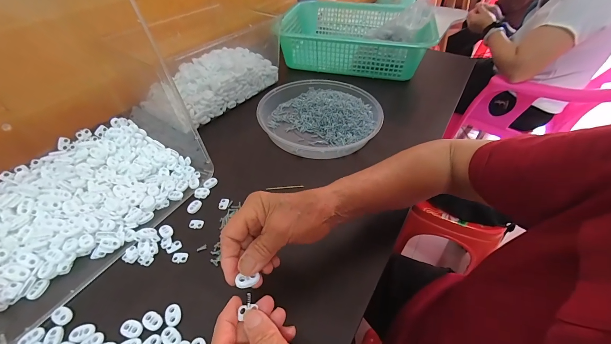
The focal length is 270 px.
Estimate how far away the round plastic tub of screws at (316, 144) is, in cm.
53.2
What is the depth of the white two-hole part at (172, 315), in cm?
29.3
